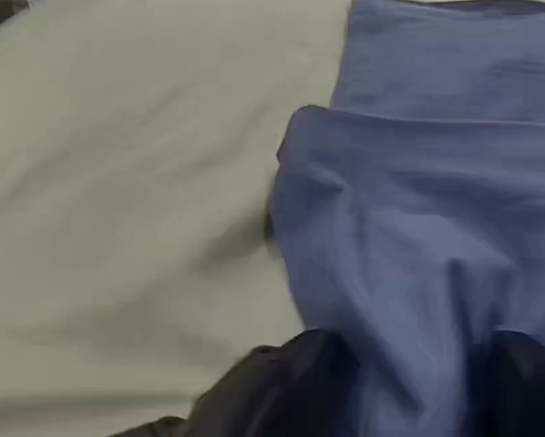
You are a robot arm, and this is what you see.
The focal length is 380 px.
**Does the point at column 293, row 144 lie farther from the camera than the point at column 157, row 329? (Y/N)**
Y.

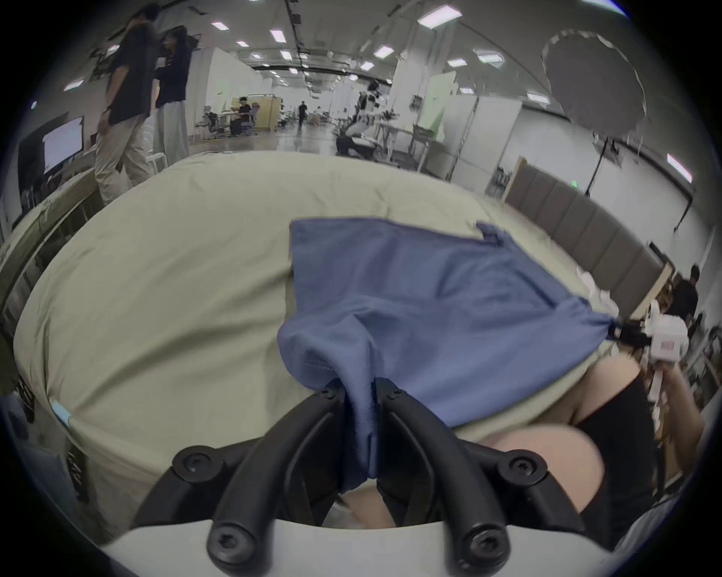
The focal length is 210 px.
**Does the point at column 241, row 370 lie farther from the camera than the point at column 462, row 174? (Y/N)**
N.

